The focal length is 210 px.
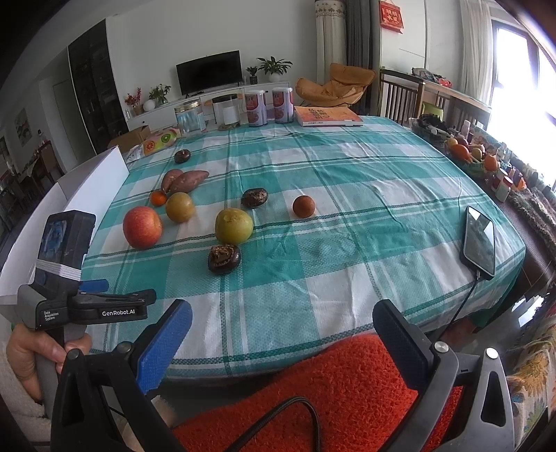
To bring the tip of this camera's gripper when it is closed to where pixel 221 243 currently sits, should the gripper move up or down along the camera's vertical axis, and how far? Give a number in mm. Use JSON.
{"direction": "up", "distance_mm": 31}

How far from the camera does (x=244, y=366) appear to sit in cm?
18.5

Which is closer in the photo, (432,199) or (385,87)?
(432,199)

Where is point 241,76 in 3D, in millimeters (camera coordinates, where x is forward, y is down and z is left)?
(2242, -2203, 539)

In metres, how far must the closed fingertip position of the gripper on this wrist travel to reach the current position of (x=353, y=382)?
0.090

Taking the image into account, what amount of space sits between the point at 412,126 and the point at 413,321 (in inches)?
36.77

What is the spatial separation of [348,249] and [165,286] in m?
0.245

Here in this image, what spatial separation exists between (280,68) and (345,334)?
3.094 meters

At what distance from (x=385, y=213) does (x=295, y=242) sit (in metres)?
0.157

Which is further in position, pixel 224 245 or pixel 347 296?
pixel 224 245

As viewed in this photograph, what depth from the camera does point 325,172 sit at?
1.321 feet

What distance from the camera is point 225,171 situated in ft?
1.406

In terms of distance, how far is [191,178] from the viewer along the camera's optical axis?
37.3cm

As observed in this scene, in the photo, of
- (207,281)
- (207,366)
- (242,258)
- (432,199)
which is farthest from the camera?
(432,199)

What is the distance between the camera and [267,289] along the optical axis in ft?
0.780

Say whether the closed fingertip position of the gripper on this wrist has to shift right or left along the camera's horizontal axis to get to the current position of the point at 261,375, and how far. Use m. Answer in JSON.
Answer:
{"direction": "left", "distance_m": 0.022}

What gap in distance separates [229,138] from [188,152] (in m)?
0.134

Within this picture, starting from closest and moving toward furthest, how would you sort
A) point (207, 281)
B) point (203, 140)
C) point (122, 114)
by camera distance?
point (207, 281) → point (203, 140) → point (122, 114)

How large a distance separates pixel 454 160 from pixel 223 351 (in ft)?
2.853

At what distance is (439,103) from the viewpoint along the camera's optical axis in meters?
1.799

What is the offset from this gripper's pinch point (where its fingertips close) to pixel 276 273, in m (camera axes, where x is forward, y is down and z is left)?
(0.124, 0.004, 0.007)

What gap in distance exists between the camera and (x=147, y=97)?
2107 mm

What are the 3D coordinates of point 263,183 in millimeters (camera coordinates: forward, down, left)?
(386, -103, 32)

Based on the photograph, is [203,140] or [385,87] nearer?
[203,140]

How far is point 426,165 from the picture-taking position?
0.424 metres

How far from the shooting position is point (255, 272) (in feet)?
0.840

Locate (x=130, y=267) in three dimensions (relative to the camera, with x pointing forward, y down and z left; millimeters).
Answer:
(270, 44, 232)
